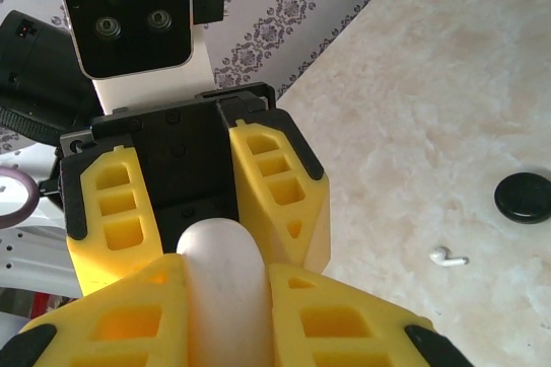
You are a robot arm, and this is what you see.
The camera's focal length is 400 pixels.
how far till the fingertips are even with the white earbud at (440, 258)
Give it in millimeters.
236 mm

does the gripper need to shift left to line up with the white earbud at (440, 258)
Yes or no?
no

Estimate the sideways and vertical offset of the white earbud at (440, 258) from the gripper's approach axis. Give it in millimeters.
214 mm to the right, 219 mm down

